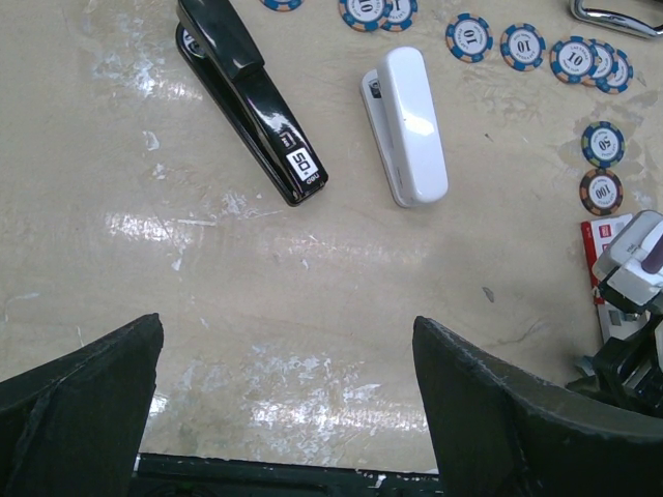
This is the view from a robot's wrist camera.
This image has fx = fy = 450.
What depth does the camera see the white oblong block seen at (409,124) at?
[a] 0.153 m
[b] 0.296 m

b

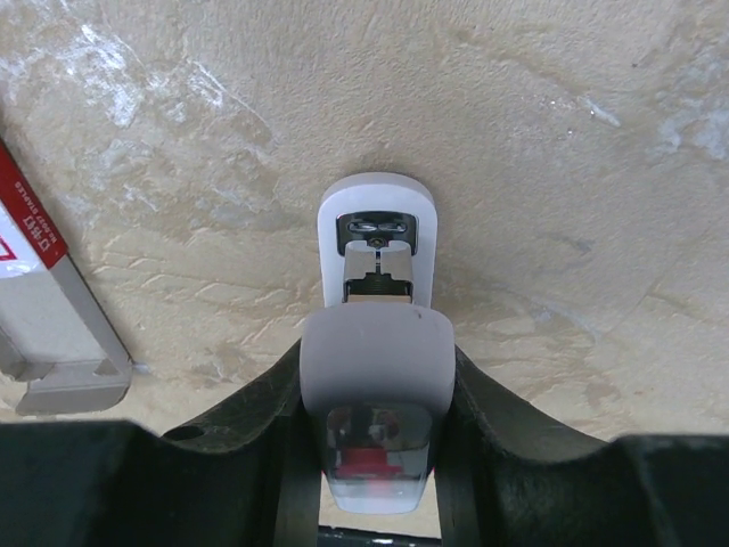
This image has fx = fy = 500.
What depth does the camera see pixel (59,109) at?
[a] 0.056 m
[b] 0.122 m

b

